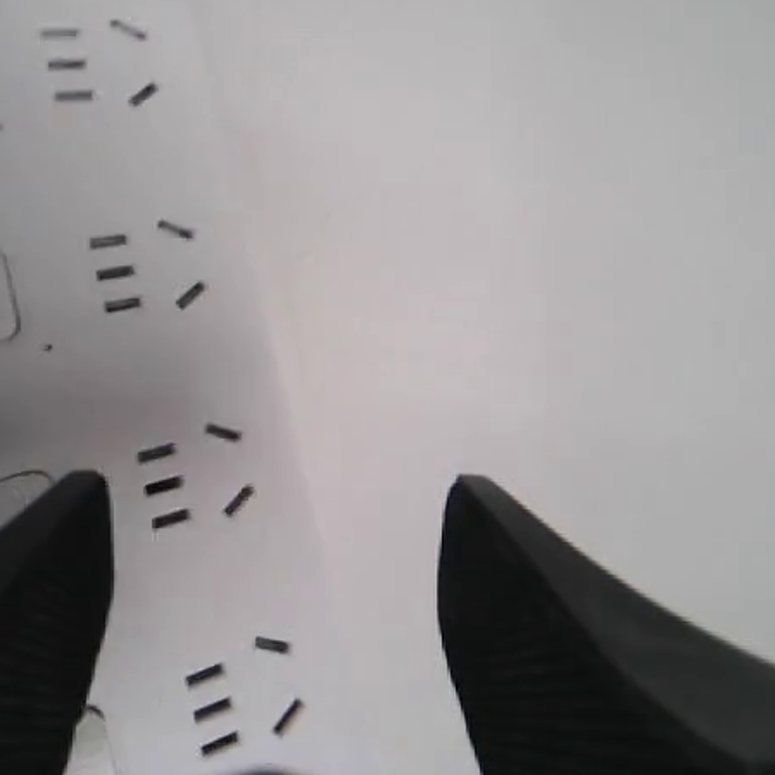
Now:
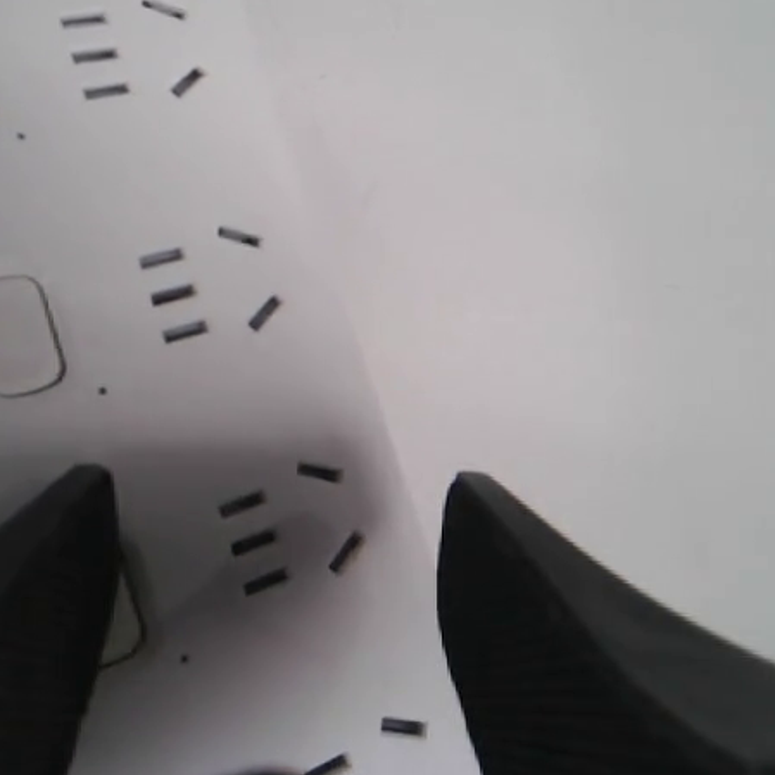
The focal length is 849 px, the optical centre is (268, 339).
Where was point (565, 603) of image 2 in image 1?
on the gripper
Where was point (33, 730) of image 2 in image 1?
on the gripper
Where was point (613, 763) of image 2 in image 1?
on the gripper
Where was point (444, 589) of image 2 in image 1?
on the gripper
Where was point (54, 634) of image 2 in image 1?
on the gripper
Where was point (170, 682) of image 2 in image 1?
out of view
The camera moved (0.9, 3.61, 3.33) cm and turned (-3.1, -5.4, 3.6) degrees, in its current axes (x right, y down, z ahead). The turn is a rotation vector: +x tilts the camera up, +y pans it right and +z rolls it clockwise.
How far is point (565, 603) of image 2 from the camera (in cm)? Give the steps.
In image 1: it moves with the camera, so can't triangulate
Depth ≈ 8.2 cm
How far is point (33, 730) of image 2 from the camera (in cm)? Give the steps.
In image 1: it moves with the camera, so can't triangulate
Depth ≈ 8.7 cm
